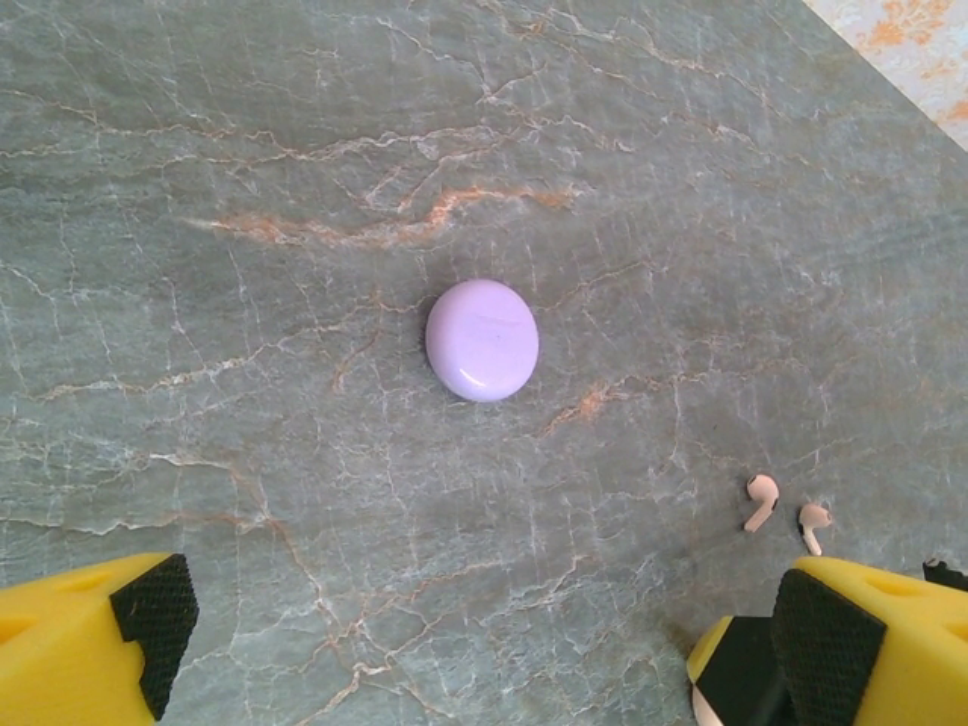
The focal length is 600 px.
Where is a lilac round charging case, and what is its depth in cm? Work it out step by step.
Location: (481, 342)
Opposite edges: (455, 287), (509, 395)
Span in pixels = √((509 - 455)² + (395 - 287)²) = 121 px
Real span ≈ 4.8 cm
Distance = focal length × real span / span in pixels = 600 × 4.8 / 121 = 23.8 cm
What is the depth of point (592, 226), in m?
0.300
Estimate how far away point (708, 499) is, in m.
0.322
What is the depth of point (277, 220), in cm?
21.6
